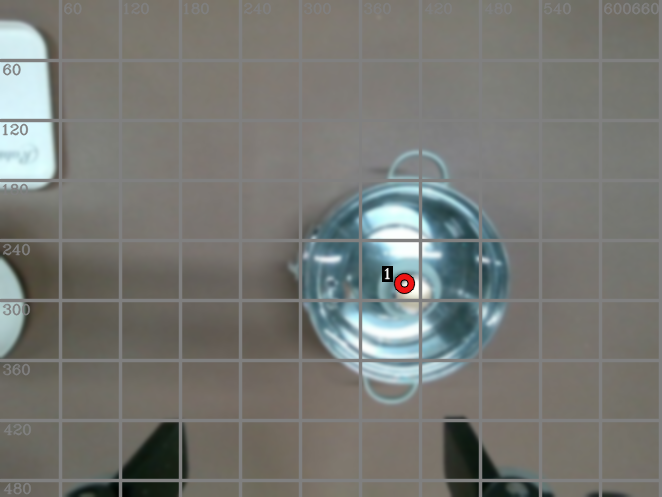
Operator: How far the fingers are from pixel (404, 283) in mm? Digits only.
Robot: 310
